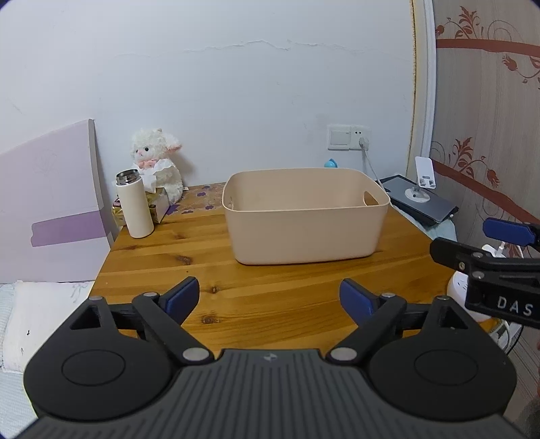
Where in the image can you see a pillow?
(37, 320)

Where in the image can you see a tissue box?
[159,202]

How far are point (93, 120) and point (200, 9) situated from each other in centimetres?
48.2

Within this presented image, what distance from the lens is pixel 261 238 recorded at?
0.416m

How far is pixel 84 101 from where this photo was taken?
1.898 feet

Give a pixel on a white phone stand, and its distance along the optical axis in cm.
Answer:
[422, 197], 78.8 cm

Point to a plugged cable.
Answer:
[363, 143]

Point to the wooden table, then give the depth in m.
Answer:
[176,256], 0.485 m

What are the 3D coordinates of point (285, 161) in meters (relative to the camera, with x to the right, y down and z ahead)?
(0.048, -0.205, 0.857)

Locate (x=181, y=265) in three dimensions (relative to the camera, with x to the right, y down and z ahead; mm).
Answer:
(-173, 86, 459)

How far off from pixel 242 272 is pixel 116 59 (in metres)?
0.734

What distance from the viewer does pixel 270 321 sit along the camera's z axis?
13.66 inches

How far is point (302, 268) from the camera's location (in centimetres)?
44.9

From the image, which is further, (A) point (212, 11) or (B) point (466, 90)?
(B) point (466, 90)

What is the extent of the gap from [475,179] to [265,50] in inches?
33.42

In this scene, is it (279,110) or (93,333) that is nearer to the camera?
(93,333)

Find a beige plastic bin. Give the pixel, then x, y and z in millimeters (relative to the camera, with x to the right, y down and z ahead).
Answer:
[304,229], at (53, 15, 408)

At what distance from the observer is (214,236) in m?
0.546

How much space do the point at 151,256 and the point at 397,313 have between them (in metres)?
0.503

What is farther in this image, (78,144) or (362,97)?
(362,97)

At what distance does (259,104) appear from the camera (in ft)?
2.434

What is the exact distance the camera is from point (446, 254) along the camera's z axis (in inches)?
5.68

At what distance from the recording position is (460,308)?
74mm
